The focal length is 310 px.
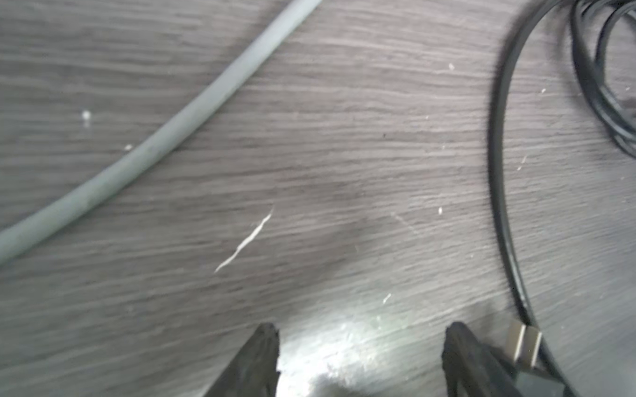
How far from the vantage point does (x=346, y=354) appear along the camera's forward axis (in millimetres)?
127

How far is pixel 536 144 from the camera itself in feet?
0.510

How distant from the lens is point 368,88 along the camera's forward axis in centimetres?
12.2

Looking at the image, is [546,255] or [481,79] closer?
[481,79]

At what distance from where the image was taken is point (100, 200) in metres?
0.097

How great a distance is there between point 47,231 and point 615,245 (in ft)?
0.909

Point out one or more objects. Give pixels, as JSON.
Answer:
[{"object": "grey cable", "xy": [190, 109]}, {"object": "coiled black cable", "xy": [495, 140]}]

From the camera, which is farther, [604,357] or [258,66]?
[604,357]

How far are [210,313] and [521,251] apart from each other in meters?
0.147

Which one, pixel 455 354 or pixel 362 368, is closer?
pixel 455 354

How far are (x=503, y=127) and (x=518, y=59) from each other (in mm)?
40

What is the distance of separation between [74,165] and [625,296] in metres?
0.293

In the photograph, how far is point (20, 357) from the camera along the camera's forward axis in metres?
0.098

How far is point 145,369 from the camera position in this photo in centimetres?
10.7

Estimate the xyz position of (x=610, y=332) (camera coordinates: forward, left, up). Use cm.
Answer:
(18.4, -18.4, -7.9)

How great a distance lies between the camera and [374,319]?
130 millimetres

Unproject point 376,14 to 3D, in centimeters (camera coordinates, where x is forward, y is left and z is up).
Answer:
(12.1, -2.4, 7.1)

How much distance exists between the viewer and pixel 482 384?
0.217 ft
